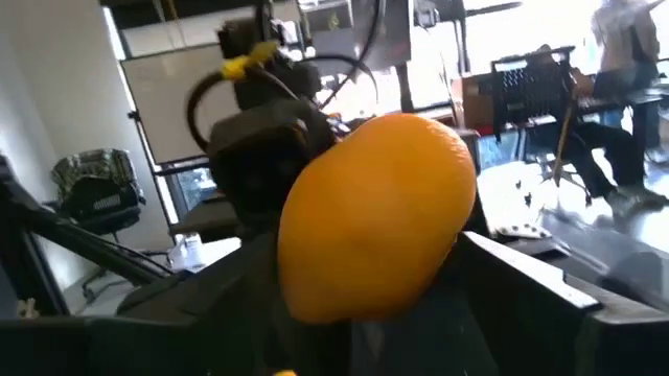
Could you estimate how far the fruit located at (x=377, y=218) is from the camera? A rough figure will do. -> 0.10m
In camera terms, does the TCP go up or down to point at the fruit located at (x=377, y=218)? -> Up
